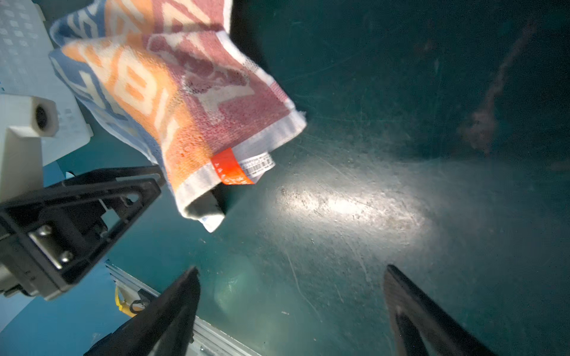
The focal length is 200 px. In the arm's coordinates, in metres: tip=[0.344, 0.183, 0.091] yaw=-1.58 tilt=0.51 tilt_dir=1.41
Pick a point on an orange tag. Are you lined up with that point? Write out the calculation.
Orange tag: at (229, 168)
Spot straight below the gripper: (332, 197)
Error right in the image ≈ -0.049 m
Error up in the image ≈ 0.036 m
Image right, in the arm's axes = (cos(yaw), sin(yaw)) = (cos(-1.58), sin(-1.58)) = (-0.009, -1.000)
Image up, in the arm's axes = (-sin(yaw), cos(yaw)) = (1.000, -0.009)
Move = error right * image right + error up * image up = -0.049 * (-0.009, -1.000) + 0.036 * (1.000, -0.009) = (0.036, 0.049) m
Goal = tip + move = (0.344, 0.183) + (0.036, 0.049) = (0.380, 0.232) m
Length of the move = sqrt(0.036^2 + 0.049^2) = 0.061 m
Lined up (within 0.02 m)? 0.061 >= 0.02, so no
